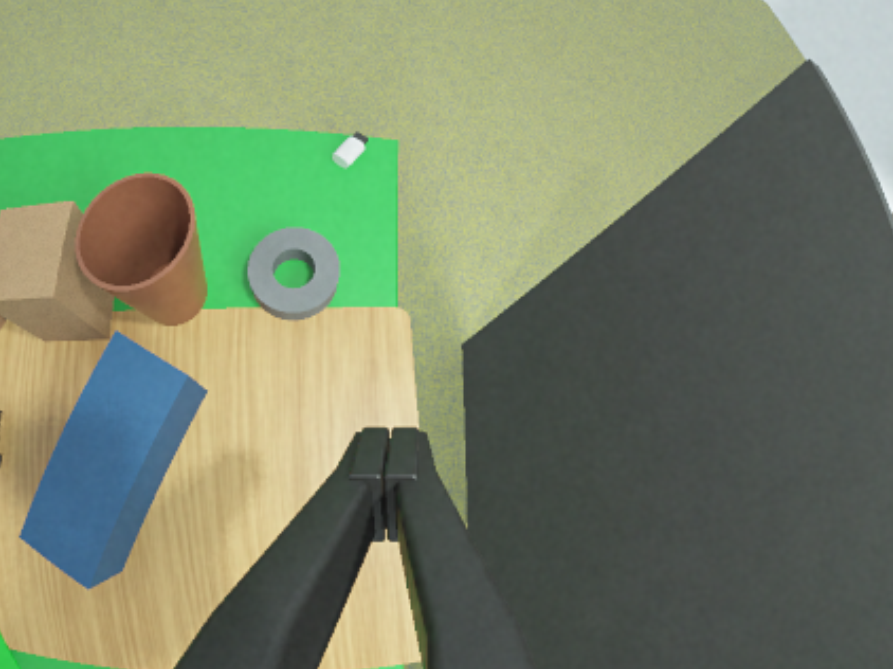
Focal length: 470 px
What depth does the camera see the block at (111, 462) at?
22.5 cm
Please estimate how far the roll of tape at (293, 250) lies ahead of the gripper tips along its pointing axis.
23.2 cm
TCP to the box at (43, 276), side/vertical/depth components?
Left: 21.6 cm; up: 4.4 cm; forward: 10.2 cm
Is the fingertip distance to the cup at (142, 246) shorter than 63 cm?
Yes
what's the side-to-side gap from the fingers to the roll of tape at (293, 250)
Left: 9.1 cm
